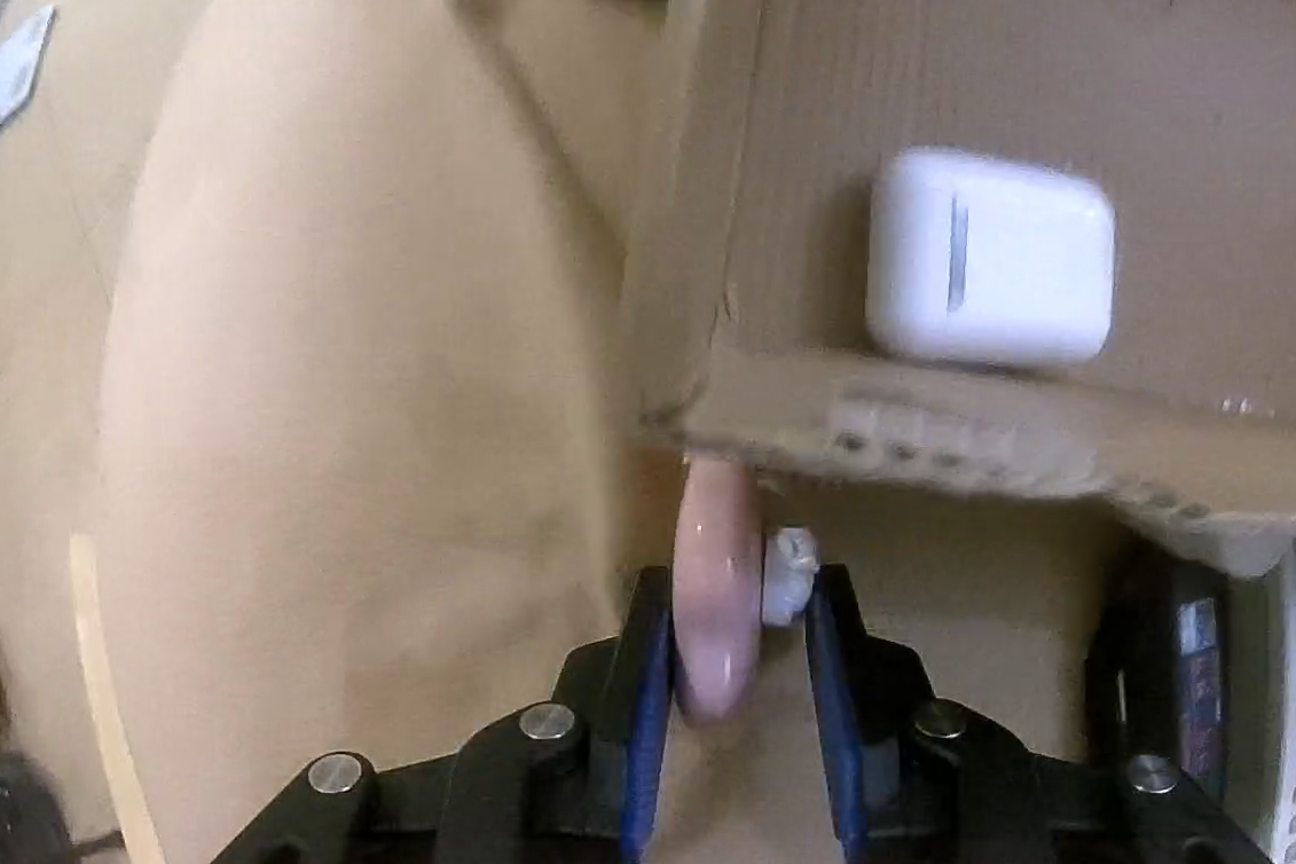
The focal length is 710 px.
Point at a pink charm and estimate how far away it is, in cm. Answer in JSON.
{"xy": [712, 619], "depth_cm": 9.8}
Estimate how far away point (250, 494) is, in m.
0.131
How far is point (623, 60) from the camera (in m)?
0.148
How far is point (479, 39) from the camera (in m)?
0.147
